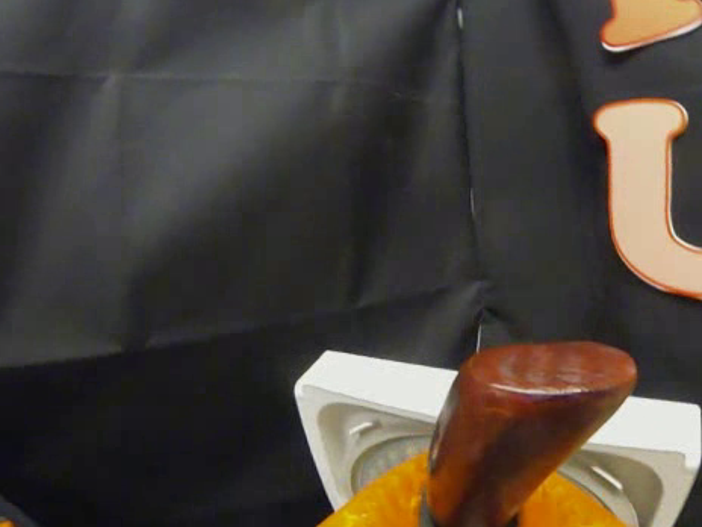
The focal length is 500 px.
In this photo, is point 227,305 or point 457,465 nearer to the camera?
point 457,465

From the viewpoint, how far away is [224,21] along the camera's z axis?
690 millimetres

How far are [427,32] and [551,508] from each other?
96.2cm

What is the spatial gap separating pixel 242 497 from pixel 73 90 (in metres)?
0.844

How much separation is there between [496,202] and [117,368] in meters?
0.752

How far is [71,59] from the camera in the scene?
59.8 centimetres

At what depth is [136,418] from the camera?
0.745 meters

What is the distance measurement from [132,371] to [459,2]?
103.5 centimetres

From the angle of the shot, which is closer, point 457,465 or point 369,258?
point 457,465

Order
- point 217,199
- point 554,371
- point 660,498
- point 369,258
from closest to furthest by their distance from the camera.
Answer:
point 554,371
point 660,498
point 217,199
point 369,258

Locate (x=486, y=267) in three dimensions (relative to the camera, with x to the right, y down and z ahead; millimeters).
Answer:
(259, 10, 907)

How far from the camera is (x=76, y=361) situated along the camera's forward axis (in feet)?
2.276

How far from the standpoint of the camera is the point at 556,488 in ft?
0.352

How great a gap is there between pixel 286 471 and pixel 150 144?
0.690 metres

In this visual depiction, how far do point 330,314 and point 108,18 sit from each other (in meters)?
0.671

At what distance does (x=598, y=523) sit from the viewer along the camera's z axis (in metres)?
0.088

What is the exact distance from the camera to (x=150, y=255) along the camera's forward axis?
69.6 centimetres

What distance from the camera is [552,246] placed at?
751mm

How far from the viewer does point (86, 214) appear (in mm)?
657

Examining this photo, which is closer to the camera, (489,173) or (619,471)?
(619,471)

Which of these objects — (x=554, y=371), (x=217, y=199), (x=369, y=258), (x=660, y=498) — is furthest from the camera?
(x=369, y=258)

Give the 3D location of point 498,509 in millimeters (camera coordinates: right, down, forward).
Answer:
(27, 59, 86)

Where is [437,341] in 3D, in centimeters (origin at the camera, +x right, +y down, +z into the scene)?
(15.6, 16.4, 87.1)
